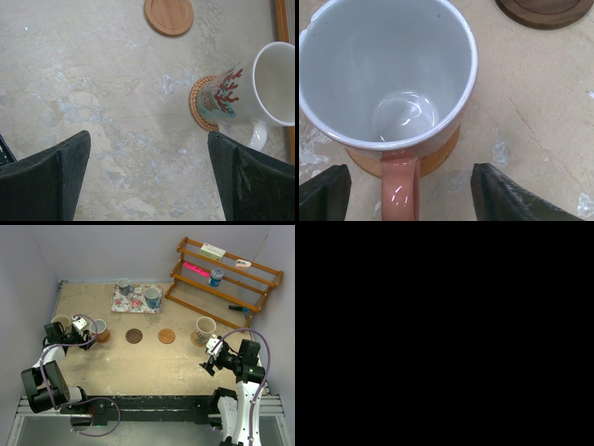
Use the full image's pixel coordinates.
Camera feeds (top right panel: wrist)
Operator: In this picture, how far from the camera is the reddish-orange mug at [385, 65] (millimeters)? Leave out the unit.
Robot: 196
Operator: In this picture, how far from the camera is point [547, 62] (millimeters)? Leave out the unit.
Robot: 258
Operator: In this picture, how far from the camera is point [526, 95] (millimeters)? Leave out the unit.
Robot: 249
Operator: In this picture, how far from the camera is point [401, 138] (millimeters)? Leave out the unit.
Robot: 226
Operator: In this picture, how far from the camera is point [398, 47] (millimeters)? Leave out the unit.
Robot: 181
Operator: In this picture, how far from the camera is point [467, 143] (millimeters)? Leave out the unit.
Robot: 235
